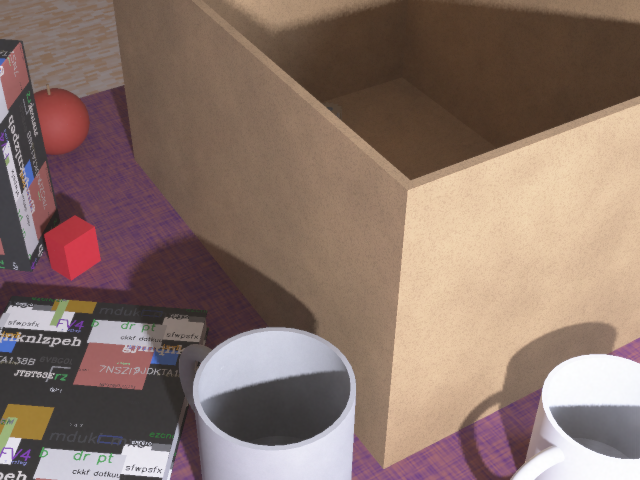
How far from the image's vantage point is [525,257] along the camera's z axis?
1.807 feet

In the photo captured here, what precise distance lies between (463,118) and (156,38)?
33.2 cm

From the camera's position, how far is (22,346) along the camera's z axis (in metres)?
0.654

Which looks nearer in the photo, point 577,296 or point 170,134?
point 577,296

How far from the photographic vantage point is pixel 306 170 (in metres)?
0.553

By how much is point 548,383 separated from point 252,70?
0.256m

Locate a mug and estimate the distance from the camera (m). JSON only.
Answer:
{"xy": [271, 406], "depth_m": 0.596}

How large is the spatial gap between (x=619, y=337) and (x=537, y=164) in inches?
8.86

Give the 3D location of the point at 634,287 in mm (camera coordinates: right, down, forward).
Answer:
(214, 32, 645)

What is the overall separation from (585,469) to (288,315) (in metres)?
0.227

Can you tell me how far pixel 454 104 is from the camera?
0.913 m

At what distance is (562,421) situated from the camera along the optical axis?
60.3cm

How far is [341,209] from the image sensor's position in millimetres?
530

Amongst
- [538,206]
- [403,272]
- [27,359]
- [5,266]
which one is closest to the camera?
[403,272]

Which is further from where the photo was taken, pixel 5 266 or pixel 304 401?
pixel 5 266

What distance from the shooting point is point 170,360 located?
645 millimetres

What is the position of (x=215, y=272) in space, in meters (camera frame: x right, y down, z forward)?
(-0.082, 0.026, 0.744)

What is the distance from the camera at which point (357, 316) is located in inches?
21.98
